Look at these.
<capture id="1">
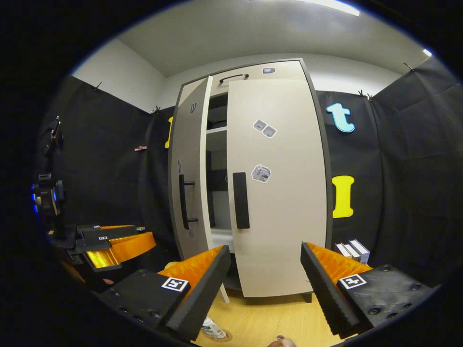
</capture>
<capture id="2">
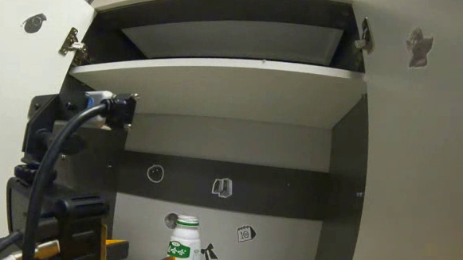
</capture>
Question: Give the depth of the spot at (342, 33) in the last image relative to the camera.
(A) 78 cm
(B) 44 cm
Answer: B

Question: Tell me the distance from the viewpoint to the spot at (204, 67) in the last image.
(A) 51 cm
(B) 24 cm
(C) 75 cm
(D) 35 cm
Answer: D

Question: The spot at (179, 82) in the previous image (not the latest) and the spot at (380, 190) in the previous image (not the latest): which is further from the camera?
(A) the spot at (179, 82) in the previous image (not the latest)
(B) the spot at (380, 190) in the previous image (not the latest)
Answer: A

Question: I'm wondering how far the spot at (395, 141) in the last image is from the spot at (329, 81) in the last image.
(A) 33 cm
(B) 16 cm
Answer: B

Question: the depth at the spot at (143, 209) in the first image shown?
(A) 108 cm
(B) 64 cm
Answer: A

